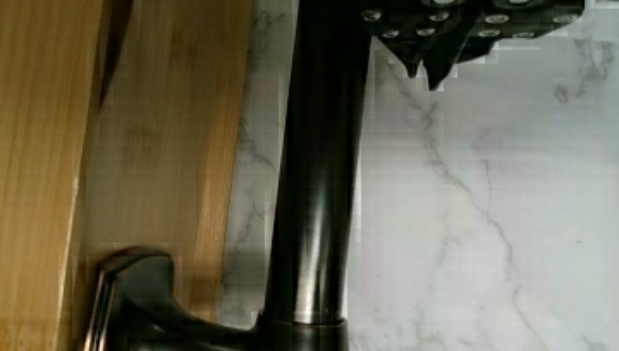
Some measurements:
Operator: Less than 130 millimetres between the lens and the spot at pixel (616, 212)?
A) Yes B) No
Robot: B) No
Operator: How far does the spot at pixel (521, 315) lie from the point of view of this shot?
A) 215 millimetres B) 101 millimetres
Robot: A) 215 millimetres
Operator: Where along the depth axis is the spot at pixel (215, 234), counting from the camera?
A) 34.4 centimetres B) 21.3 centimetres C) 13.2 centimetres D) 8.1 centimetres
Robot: B) 21.3 centimetres
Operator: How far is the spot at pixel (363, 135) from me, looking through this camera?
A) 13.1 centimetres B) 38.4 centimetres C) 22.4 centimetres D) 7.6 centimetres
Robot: C) 22.4 centimetres
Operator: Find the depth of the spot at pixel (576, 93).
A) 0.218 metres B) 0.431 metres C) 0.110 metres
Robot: A) 0.218 metres
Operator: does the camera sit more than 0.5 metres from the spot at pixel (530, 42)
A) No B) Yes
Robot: A) No
